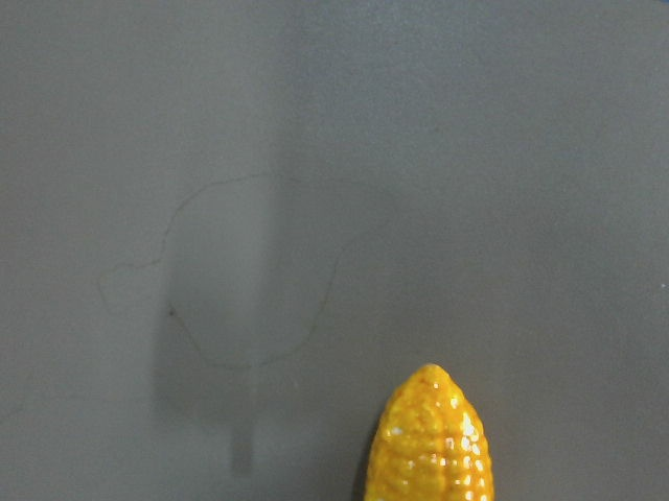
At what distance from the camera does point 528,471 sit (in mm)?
173

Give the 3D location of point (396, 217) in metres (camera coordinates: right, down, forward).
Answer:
(0.022, -0.011, 0.172)

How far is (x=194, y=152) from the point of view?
0.172 metres

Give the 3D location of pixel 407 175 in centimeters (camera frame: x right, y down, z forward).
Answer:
(2.6, -2.6, 17.1)

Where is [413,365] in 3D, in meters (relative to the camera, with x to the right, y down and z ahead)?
(0.028, 0.042, 0.172)

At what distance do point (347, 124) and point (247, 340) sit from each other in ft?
0.279

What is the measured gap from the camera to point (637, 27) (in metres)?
0.170

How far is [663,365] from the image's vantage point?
17.2 cm

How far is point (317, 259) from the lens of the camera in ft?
0.565

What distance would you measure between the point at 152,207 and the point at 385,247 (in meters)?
0.084

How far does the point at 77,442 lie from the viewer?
0.570 ft

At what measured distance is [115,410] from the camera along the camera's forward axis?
17.3cm

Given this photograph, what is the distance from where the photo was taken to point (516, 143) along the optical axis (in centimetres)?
17.1

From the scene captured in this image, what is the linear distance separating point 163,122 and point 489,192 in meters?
0.119

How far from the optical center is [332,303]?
0.565ft

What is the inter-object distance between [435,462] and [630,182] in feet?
0.390

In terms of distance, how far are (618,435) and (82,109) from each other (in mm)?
225

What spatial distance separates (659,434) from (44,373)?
0.729ft
